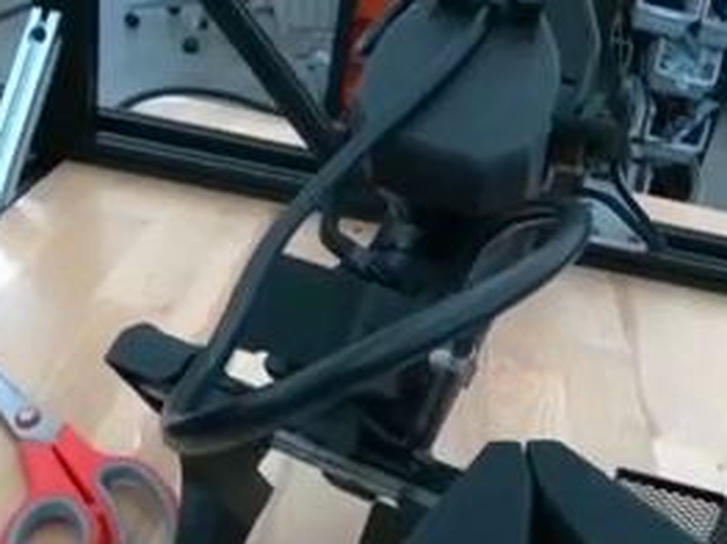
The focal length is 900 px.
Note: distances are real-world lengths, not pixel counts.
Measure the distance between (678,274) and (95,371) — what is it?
16.63 inches

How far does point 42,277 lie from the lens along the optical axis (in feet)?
1.742

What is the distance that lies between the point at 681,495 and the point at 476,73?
8.88 inches

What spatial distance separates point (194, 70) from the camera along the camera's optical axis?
127.36 inches

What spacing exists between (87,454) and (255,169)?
0.325 m

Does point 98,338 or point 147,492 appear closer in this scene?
point 147,492

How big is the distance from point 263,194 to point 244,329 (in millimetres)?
421

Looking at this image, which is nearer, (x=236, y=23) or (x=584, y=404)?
(x=584, y=404)

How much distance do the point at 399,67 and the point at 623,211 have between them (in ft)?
1.386

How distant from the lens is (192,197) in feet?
2.151

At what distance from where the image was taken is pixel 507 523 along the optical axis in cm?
7.9

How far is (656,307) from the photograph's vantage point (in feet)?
2.046

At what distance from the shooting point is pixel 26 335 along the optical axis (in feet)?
1.573

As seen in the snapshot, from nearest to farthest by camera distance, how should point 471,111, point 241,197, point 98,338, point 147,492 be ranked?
point 471,111
point 147,492
point 98,338
point 241,197

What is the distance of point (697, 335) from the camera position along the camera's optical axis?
596mm

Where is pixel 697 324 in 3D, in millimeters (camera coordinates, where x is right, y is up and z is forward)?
(234, -37, 608)

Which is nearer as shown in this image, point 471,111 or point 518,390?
point 471,111

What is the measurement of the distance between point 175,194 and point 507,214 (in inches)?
16.73

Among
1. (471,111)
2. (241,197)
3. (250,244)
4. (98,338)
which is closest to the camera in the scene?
(471,111)

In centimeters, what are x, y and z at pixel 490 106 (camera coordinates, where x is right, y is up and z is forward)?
(3.8, 4.9, 26.6)

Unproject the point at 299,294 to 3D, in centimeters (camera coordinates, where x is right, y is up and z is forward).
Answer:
(-1.8, -0.7, 26.5)

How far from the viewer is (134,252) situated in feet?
1.884

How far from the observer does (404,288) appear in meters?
0.274
